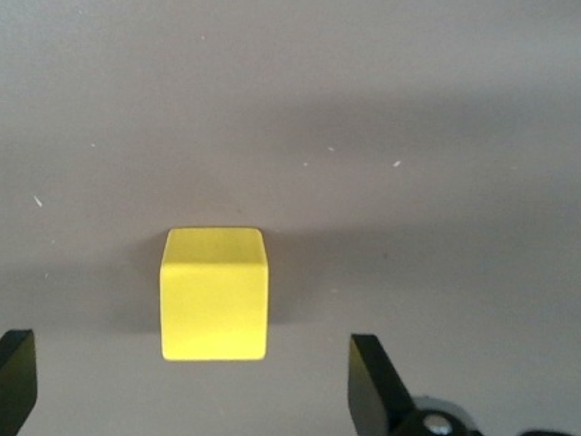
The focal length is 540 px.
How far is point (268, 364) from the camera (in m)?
0.31
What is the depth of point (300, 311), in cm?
30.1
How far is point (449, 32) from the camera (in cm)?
26.5
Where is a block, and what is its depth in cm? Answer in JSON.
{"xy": [214, 294], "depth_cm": 24.9}
